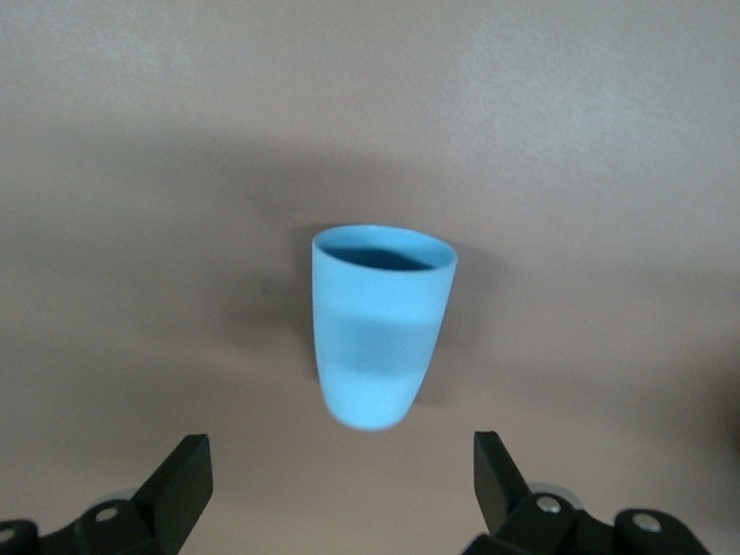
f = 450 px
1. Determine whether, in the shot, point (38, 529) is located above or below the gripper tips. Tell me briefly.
In the shot, point (38, 529) is below the gripper tips.
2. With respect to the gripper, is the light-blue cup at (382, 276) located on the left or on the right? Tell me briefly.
Right, that's it.
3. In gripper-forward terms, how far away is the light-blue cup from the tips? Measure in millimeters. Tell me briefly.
Approximately 47 millimetres.
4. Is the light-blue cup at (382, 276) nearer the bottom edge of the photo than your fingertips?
No.
